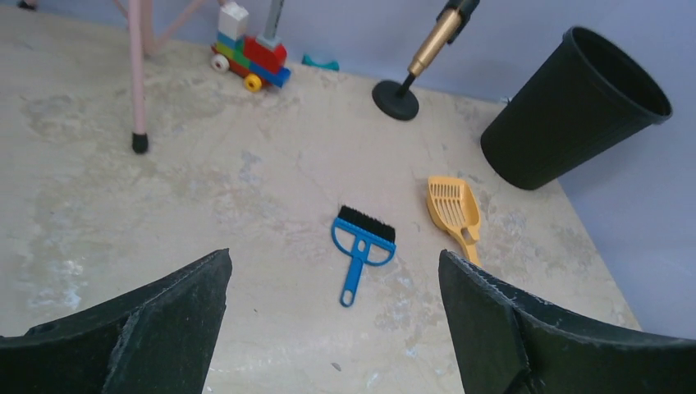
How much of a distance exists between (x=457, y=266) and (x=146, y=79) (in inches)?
23.35

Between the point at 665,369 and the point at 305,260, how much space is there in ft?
1.53

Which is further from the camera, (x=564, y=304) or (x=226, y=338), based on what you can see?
(x=564, y=304)

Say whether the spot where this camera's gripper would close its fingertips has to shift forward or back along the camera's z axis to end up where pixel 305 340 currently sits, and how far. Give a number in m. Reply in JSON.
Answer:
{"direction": "forward", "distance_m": 0.291}

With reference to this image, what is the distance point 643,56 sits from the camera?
73.8 centimetres

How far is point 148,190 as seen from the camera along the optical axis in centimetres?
45.7

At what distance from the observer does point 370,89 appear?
76.3cm

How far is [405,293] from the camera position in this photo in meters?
0.53

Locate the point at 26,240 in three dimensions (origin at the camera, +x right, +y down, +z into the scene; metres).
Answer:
(-0.353, 0.043, 0.377)

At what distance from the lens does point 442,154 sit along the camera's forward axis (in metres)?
0.74

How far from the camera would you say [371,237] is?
55.3cm

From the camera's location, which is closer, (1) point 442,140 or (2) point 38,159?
(2) point 38,159

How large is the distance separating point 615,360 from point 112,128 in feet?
1.90

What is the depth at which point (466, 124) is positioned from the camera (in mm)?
838

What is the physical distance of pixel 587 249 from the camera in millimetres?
774

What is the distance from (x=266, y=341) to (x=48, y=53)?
1.677ft

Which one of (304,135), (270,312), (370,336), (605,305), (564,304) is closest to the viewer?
(270,312)

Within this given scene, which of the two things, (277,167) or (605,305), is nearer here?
(277,167)

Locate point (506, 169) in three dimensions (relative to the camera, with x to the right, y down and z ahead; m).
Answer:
(0.334, -0.067, 0.766)

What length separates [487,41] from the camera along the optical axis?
79.0 centimetres

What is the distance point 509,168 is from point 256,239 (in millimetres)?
561

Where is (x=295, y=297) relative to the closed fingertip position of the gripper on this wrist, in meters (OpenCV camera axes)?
(-0.067, 0.103, 0.313)

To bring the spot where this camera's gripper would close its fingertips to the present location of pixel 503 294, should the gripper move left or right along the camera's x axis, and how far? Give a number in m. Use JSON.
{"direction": "right", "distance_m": 0.050}

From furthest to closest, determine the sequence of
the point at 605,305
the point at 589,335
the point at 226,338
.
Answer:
the point at 605,305, the point at 226,338, the point at 589,335

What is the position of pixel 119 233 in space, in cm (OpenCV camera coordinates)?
(-27.9, 4.0, 41.6)

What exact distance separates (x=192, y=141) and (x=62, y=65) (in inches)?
8.21

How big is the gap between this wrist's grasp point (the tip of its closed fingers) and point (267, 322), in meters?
0.33
